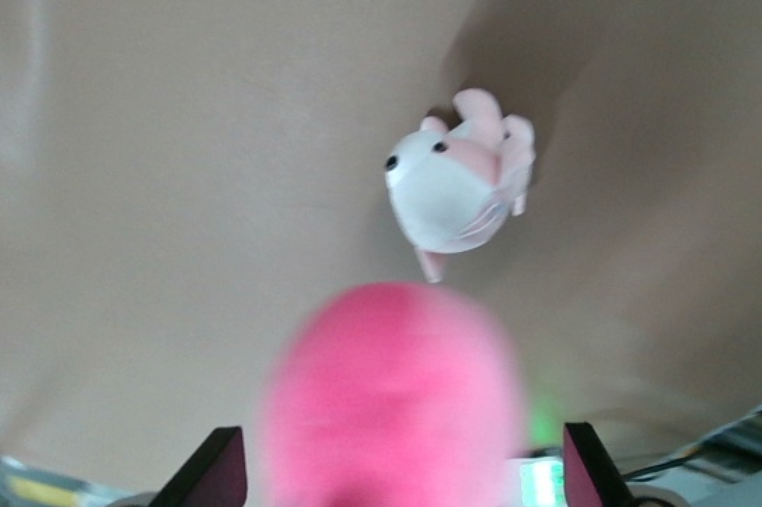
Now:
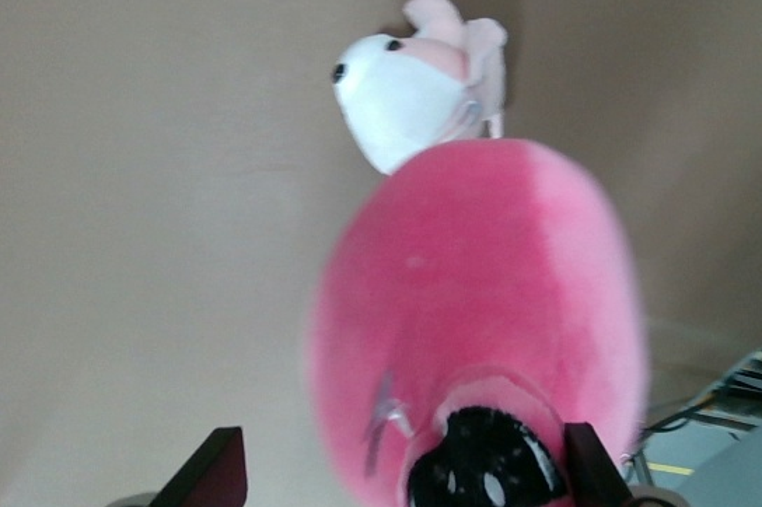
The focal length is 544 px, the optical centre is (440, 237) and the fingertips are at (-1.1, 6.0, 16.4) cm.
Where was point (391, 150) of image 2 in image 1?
[424, 232]
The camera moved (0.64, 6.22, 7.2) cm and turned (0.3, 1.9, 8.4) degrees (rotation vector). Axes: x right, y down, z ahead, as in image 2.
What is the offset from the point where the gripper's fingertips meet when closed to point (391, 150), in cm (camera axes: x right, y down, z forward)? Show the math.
In image 1: (424, 232)
Lens distortion: small
Corrected for the turn = (424, 232) rotated by (-0.3, -1.9, -8.4) degrees = (406, 239)
Disparity in y = 239 − 150 = 89 px
Pixels from centre = 239 − 237 = 2 px
Depth = (focal length × move down − pixels from centre × move ahead) / disparity = (544 × 6.22 − 2 × 7.2) / 89 = (3383.68 − 14.4) / 89 = 3369.28 / 89 = 37.9 cm
Right of the camera = (x − centre x) × depth / focal length = (391 − 440) × 37.9 / 544 = -3.4 cm
Down from the camera = (y − centre y) × depth / focal length = (150 − 237) × 37.9 / 544 = -6.1 cm
Offset = (right, down, depth) − fingertips = (-3.4, -6.1, 37.9) − (-1.1, 6.0, 16.4) = (-2.3, -12.1, 21.5) cm
Between the fingers? no
